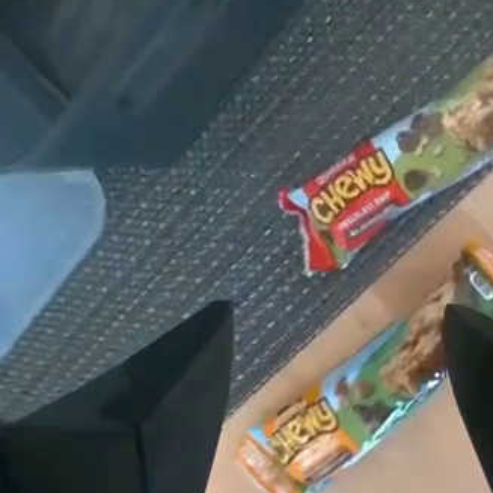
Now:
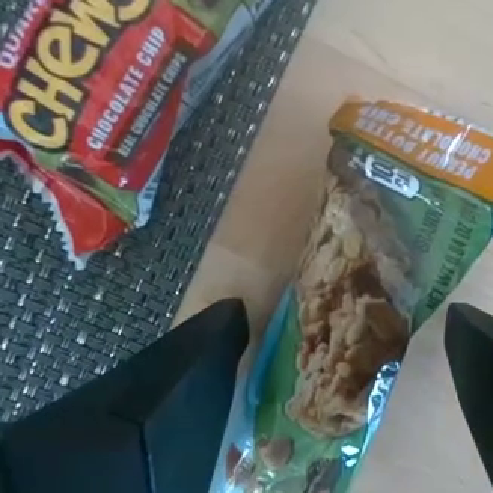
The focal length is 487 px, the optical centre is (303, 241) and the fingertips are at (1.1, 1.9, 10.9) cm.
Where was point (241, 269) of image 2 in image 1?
[378, 306]
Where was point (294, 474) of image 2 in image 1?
[367, 403]
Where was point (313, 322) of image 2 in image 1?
[411, 335]
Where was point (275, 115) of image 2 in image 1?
[428, 238]
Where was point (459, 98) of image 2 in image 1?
out of view
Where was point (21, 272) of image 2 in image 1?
[276, 265]
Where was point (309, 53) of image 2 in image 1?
[457, 215]
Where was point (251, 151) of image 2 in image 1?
[408, 251]
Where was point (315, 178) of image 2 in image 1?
[442, 271]
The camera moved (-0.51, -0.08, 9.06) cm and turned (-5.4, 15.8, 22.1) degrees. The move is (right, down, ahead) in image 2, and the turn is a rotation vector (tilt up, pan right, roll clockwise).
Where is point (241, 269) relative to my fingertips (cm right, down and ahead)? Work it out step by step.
Match in image 1: (378, 306)
Lens distortion: small
With the camera's turn undone = (378, 306) rotated by (5.4, -15.8, -22.1) degrees = (256, 253)
Shift in y = 253 − 269 = -16 px
Pixels from centre = 253 − 241 = 12 px
Depth = (focal length × move down − pixels from centre × move ahead) ÷ shift = (487 × (-0.08) − 12 × 9.06) ÷ (-16) = (-38.96 − 108.72) ÷ (-16) = -147.68 ÷ (-16) = 9.2 cm
Right of the camera = (x − centre x) × depth ÷ focal length = (241 − 303) × 9.2 ÷ 487 = -1.2 cm
Down from the camera = (y − centre y) × depth ÷ focal length = (269 − 241) × 9.2 ÷ 487 = 0.5 cm
Offset = (right, down, depth) − fingertips = (-1.2, 0.5, 9.2) − (1.1, 1.9, 10.9) = (-2.3, -1.4, -1.7) cm
Is that point where the fingertips would close? no
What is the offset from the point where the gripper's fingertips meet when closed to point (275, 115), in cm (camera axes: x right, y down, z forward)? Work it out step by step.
Match in image 1: (428, 238)
Lens distortion: small
With the camera's turn undone = (428, 238) rotated by (5.4, -15.8, -22.1) degrees = (276, 173)
Shift in y = 173 − 115 = 58 px
Pixels from centre = 173 − 241 = -68 px
Depth = (focal length × move down − pixels from centre × move ahead) ÷ shift = (487 × (-0.08) − (-68) × 9.06) ÷ 58 = (-38.96 − (-616.08)) ÷ 58 = 577.12 ÷ 58 = 10.0 cm
Right of the camera = (x − centre x) × depth ÷ focal length = (275 − 303) × 10.0 ÷ 487 = -0.6 cm
Down from the camera = (y − centre y) × depth ÷ focal length = (115 − 241) × 10.0 ÷ 487 = -2.6 cm
Offset = (right, down, depth) − fingertips = (-0.6, -2.6, 10.0) − (1.1, 1.9, 10.9) = (-1.7, -4.5, -0.9) cm
Is that point where the fingertips would close? no
